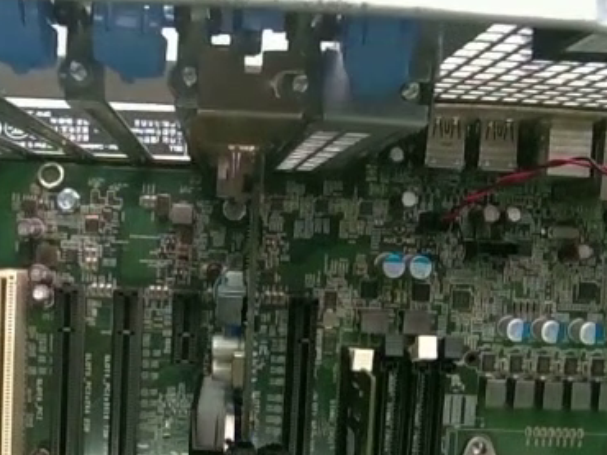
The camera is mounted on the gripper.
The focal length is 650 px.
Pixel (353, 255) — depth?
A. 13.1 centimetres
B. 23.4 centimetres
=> B
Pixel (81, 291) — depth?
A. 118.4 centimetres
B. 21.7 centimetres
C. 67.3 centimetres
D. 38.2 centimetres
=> B
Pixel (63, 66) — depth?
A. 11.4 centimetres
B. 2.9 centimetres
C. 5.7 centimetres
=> A
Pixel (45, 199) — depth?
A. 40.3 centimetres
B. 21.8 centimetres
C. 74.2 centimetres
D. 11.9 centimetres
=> B
